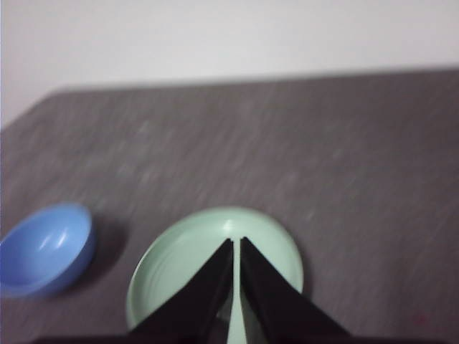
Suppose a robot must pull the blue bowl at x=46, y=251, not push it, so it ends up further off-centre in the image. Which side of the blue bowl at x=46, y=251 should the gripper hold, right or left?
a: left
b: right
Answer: a: left
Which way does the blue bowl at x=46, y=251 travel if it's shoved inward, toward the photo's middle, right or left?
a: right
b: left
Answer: a: right
